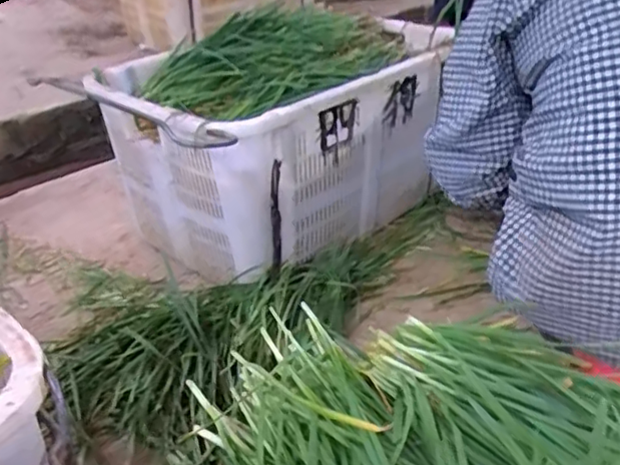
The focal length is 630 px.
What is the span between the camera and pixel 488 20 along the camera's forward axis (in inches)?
29.51

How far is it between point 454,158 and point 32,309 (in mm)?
747

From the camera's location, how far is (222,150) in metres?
0.890

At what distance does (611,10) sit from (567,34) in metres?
0.045

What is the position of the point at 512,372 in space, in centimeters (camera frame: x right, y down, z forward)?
(16.5, 11.4, 50.9)

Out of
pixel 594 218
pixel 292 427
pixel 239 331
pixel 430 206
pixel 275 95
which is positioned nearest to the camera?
pixel 292 427

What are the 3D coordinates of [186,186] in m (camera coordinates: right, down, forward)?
(-0.204, -0.076, 1.038)

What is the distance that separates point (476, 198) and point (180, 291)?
528 mm

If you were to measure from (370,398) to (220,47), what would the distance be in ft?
3.187

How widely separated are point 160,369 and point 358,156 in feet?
1.657

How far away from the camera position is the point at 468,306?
1111mm

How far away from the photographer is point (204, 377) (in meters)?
0.893

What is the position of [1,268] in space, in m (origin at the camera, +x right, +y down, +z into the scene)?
(-0.595, 0.069, 1.206)

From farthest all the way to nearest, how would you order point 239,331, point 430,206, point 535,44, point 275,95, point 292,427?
point 430,206, point 275,95, point 239,331, point 535,44, point 292,427

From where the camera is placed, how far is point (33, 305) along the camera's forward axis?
3.561 ft

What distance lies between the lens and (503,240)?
2.434ft

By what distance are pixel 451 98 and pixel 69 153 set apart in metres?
1.182

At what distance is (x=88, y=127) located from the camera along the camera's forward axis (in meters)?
1.727

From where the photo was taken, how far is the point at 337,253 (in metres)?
1.128

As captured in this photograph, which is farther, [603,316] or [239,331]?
[239,331]

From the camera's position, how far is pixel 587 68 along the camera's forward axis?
2.001 ft

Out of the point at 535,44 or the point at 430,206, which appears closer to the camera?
the point at 535,44

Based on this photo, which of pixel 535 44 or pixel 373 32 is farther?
pixel 373 32
